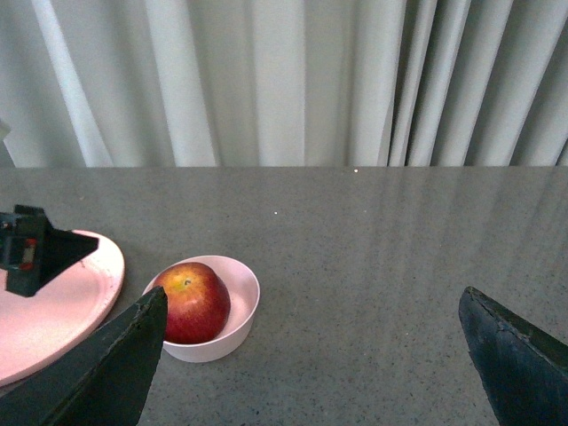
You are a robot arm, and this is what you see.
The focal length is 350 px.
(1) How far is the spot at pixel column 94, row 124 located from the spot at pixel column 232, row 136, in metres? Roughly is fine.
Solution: 0.25 metres
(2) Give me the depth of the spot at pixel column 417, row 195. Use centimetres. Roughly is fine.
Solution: 62 centimetres
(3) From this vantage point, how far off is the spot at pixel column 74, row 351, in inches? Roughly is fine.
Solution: 3 inches
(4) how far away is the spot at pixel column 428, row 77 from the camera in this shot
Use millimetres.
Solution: 598 millimetres
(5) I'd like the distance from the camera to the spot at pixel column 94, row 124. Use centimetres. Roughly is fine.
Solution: 65 centimetres
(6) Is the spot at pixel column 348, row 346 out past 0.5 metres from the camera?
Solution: no
